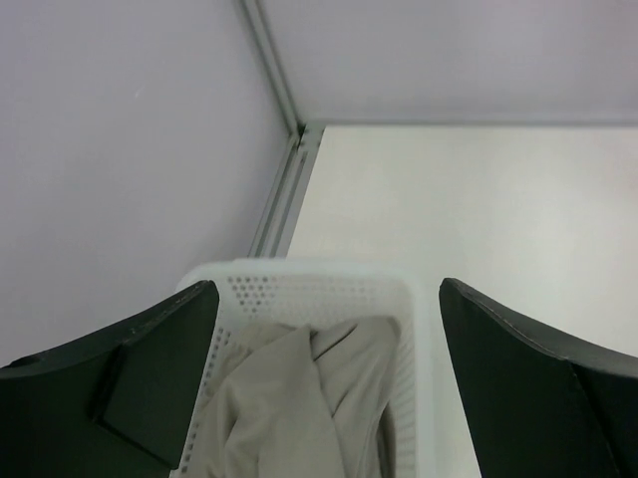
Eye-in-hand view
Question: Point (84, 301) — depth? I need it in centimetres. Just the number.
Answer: 33.6

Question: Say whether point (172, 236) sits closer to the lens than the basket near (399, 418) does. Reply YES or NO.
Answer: NO

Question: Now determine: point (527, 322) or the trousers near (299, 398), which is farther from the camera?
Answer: trousers near (299, 398)

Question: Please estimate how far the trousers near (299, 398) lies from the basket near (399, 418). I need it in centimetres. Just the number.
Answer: 9.2

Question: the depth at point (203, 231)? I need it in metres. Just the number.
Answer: 0.495

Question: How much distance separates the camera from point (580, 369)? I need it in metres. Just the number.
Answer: 0.065

